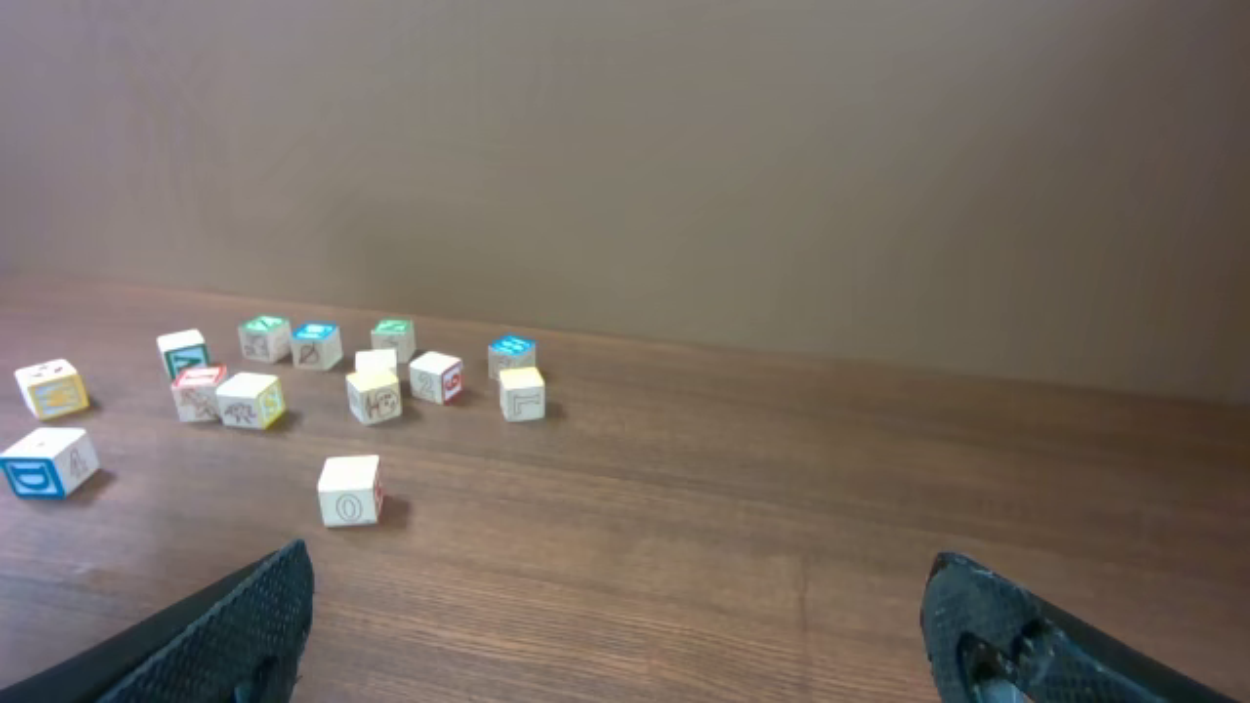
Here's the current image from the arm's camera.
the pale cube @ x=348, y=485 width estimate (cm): 3.4
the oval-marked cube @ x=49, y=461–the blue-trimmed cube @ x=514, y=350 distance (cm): 30.3
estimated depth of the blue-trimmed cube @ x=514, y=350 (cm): 53.0
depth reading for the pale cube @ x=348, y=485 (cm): 35.9
